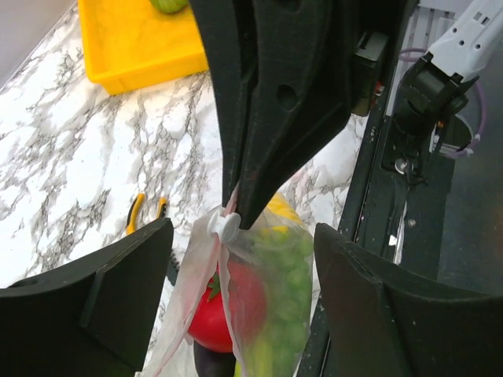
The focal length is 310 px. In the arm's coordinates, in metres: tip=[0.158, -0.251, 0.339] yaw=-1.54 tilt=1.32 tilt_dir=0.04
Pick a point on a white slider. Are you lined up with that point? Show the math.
White slider: pixel (225, 227)
Spot straight below the gripper: (240, 232)
Offset right in the picture ≈ -0.006 m
Offset up in the picture ≈ 0.000 m
Picture right, in the arm's axes = (cos(yaw), sin(yaw)) = (cos(-1.54), sin(-1.54)) = (0.031, -1.000)
Picture up, in the arm's axes = (-sin(yaw), cos(yaw)) = (1.000, 0.031)
Move = offset right * picture right + offset up * picture up = -0.006 * (0.031, -1.000) + 0.000 * (1.000, 0.031) = (0.000, 0.006) m
New position = tip + move = (0.158, -0.251) + (0.000, 0.006) = (0.158, -0.245) m
Distance to move = sqrt(0.000^2 + 0.006^2) = 0.006 m
Lined up (within 0.02 m)? 0.006 < 0.02, so yes
